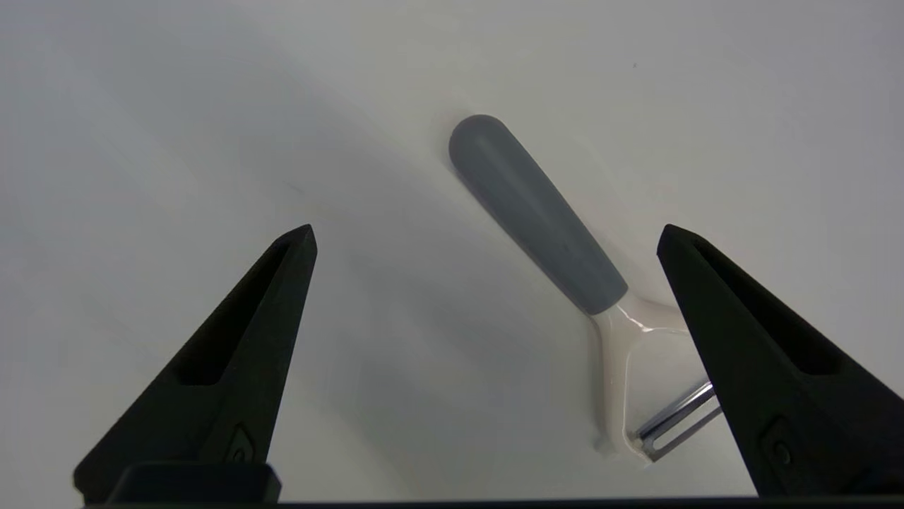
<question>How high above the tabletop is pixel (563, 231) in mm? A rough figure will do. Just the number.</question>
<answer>19</answer>
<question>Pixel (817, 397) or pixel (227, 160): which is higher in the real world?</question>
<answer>pixel (817, 397)</answer>
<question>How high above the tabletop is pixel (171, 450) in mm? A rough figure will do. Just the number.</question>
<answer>127</answer>
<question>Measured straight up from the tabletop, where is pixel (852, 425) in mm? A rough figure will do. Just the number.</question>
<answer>117</answer>
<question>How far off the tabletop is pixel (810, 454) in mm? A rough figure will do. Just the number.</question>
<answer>112</answer>
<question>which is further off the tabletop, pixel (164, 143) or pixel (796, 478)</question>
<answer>pixel (796, 478)</answer>
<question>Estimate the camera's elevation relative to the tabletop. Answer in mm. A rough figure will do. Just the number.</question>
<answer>185</answer>
